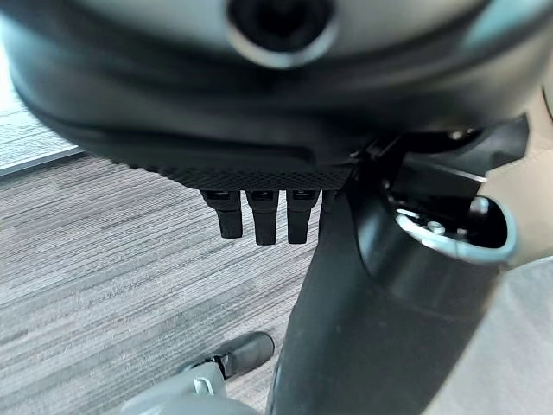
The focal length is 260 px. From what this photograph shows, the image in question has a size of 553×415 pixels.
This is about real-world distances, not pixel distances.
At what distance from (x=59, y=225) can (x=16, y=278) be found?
11.5 cm

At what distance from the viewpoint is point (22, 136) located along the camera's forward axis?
1.615ft

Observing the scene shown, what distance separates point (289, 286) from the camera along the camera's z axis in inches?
21.69

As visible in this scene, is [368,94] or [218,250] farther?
[218,250]

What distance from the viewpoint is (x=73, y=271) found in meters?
0.49

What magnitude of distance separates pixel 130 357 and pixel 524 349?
60.8 cm

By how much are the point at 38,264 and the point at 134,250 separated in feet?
0.54

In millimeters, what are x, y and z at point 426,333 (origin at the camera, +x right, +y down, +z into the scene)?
(29, 25, 56)

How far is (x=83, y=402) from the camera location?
1.481ft

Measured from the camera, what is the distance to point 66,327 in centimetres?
46.8

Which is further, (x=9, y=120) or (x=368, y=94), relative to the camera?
(x=9, y=120)

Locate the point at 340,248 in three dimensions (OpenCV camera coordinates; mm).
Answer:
(13, 8, 64)

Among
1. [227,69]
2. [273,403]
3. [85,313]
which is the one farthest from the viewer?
[85,313]

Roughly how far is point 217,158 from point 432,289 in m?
0.06

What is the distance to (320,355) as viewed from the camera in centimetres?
6.8

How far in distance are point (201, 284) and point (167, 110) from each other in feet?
1.70

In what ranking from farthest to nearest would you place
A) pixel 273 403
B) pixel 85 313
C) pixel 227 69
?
pixel 85 313 > pixel 273 403 > pixel 227 69

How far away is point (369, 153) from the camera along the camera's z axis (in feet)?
0.20

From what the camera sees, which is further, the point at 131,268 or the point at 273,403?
the point at 131,268

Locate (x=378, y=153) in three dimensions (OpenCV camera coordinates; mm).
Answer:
(21, -15, 61)

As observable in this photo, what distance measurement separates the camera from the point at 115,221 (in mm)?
514

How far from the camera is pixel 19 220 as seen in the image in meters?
0.48

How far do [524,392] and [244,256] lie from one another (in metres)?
0.47
